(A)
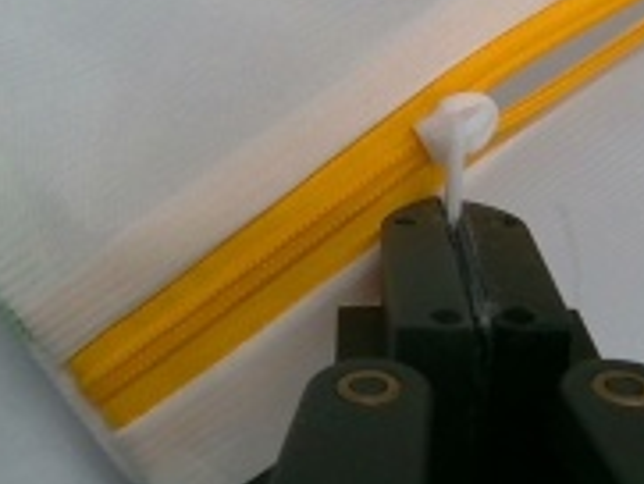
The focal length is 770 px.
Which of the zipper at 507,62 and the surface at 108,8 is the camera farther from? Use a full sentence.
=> When the zipper at 507,62 and the surface at 108,8 are compared by camera distance, the farther is the zipper at 507,62.
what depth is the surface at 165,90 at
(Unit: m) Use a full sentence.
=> The estimated depth of the surface at 165,90 from the camera is 0.111 m.
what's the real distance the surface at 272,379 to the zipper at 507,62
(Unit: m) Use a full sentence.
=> Taking depth into account, the surface at 272,379 and the zipper at 507,62 are 0.079 m apart.
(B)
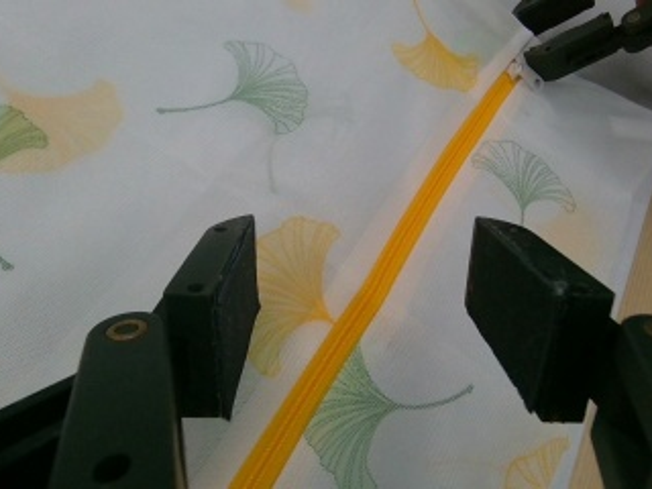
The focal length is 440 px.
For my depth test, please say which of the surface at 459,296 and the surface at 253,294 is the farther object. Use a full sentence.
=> Depth comparison of the surface at 459,296 and the surface at 253,294: the farther is the surface at 459,296.
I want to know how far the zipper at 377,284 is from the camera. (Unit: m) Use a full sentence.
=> From the lens, the zipper at 377,284 is about 0.170 m away.
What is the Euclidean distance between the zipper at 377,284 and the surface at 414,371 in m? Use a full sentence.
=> distance from the zipper at 377,284 to the surface at 414,371 is roughly 0.035 m
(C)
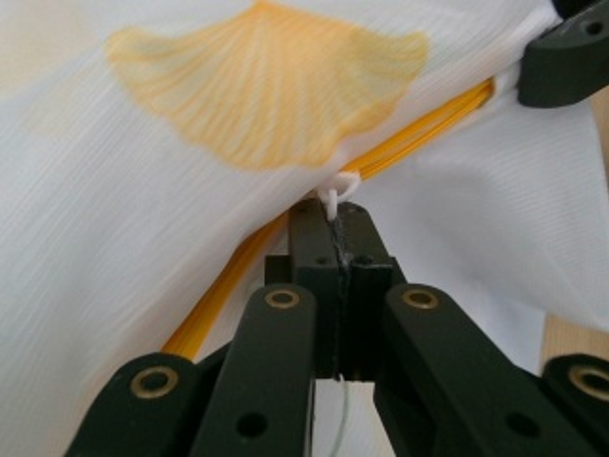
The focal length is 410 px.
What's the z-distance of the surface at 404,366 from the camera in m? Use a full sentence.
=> The z-distance from the camera to the surface at 404,366 is 0.067 m.
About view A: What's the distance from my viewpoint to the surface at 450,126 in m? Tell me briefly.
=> The scene depth at the surface at 450,126 is 0.125 m.
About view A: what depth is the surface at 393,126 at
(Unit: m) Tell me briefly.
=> The surface at 393,126 is at a depth of 0.131 m.
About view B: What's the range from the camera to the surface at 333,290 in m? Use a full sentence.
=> As far as I can tell, the surface at 333,290 is 0.163 m from the camera.
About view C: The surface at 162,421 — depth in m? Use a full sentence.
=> The distance between the lens and the surface at 162,421 is 0.051 m.
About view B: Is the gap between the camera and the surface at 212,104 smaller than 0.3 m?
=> yep
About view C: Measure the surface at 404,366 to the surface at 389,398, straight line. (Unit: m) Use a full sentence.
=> From the surface at 404,366 to the surface at 389,398 it is 0.013 m.
